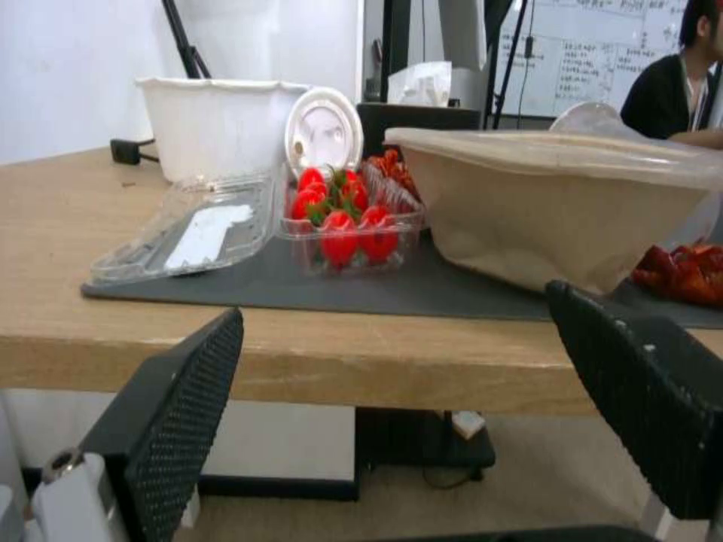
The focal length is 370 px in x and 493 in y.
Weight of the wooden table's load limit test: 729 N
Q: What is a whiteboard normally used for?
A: It is used for writing or drawing notes that can be wiped off.
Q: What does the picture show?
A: A gripper faces a wooden table holding a clear container of small red tomatoes, a white tub and a large beige bowl, with a person and a whiteboard in the background.
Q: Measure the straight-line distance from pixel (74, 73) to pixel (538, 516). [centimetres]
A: approx. 140.1 centimetres
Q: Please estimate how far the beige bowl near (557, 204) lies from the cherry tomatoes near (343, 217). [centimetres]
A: approx. 12.6 centimetres
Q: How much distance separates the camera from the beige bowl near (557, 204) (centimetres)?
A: approx. 18.5 centimetres
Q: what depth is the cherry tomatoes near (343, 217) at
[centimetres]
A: approx. 24.4 centimetres
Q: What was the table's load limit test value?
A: The table's load limit test value was 729 N.
